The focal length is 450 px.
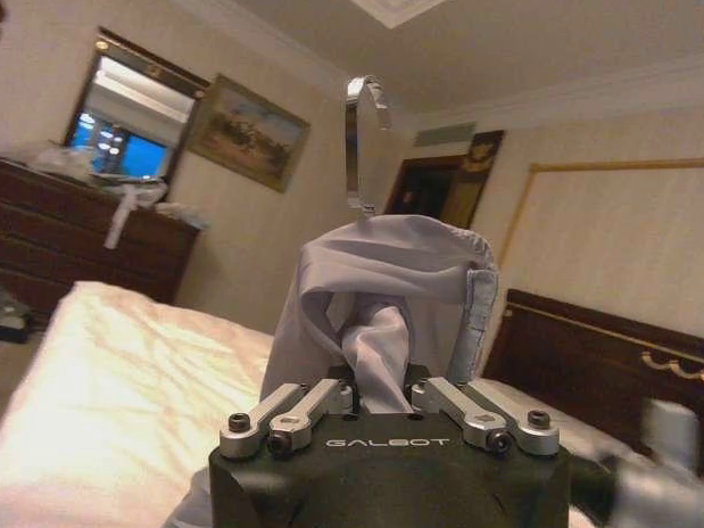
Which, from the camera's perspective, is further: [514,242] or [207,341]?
[514,242]

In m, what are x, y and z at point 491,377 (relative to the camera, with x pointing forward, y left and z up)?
(2.546, -0.798, -0.647)

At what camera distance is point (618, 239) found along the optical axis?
2.255 meters

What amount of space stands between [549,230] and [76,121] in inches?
120.84

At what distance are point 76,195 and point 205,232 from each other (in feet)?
3.275

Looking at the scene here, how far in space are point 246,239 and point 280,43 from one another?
1.567 metres

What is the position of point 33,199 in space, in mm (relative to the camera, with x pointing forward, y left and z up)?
(2525, 1814, 366)

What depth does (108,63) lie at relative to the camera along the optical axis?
9.752 feet

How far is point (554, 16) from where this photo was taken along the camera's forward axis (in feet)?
7.464

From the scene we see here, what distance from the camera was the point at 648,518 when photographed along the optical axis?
1.180 ft

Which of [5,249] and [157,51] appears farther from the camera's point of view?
[157,51]

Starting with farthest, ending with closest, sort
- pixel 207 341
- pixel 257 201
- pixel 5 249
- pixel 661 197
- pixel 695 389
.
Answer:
pixel 257 201 > pixel 5 249 > pixel 661 197 > pixel 695 389 > pixel 207 341

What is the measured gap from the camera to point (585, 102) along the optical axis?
2694mm

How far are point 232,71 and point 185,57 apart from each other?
33.9 centimetres

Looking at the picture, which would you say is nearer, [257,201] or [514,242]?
[514,242]

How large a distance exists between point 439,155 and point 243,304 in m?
2.046

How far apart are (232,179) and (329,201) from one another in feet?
2.826

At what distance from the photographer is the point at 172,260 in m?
2.935

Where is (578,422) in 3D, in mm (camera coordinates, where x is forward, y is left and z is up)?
(1987, -1014, -712)

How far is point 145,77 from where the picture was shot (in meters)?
3.087

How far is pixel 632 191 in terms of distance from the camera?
2.271 meters

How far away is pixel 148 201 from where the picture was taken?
2.875 meters

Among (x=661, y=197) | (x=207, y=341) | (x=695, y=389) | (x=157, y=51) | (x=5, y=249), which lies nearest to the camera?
(x=207, y=341)
